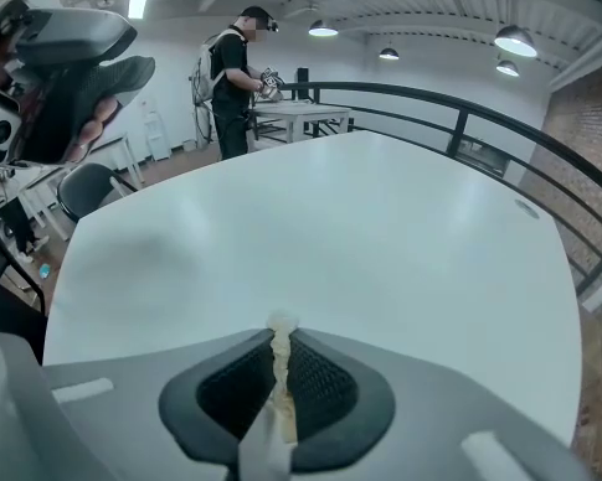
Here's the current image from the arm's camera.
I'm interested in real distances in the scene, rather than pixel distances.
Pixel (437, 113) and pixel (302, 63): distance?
3324 millimeters
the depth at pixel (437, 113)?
3400 millimeters
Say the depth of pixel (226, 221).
195 millimeters
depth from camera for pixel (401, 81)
3490 millimeters
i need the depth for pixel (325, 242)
174 millimeters
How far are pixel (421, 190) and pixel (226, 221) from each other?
278 millimeters
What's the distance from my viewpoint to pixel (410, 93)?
964 millimeters
